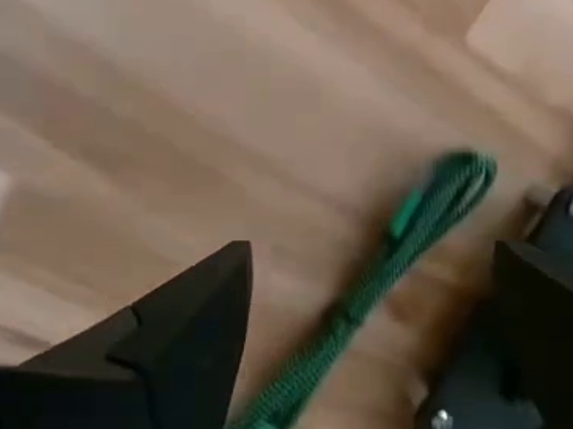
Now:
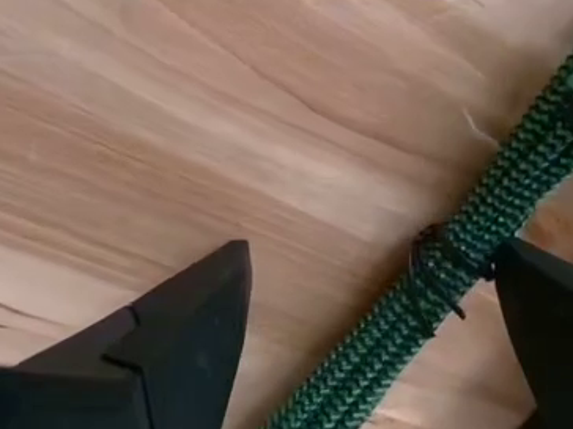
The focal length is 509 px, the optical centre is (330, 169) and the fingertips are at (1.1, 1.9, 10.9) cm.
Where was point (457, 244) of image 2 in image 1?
[349, 311]
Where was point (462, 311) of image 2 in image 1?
[347, 357]
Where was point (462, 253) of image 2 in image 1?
[351, 317]
